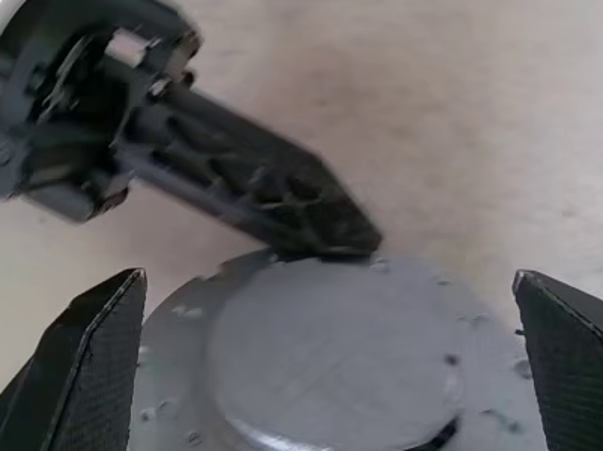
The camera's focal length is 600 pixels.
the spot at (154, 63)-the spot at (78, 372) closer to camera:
the spot at (78, 372)
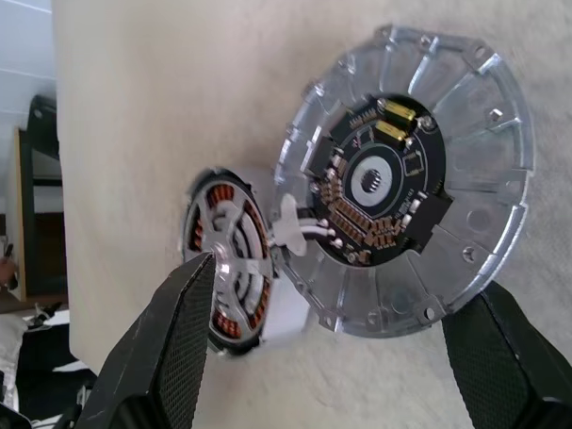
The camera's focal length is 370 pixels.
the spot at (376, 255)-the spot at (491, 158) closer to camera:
the spot at (491, 158)
